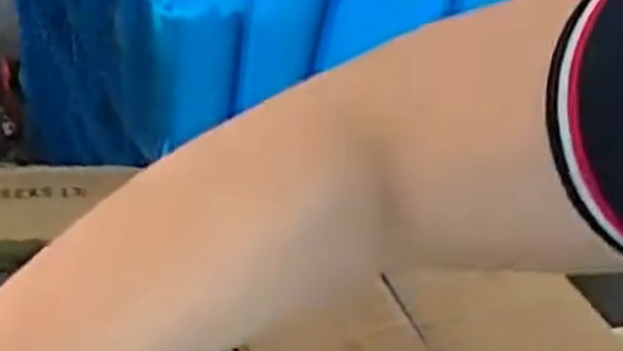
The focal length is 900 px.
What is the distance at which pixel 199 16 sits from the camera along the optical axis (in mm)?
582

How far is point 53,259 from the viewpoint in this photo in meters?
0.313

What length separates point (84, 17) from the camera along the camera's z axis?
705mm

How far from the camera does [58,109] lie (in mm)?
879

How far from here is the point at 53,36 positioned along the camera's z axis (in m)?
0.849

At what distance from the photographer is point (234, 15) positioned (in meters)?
0.587

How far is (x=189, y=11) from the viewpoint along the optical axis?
22.72 inches

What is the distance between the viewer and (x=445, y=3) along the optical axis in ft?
2.225
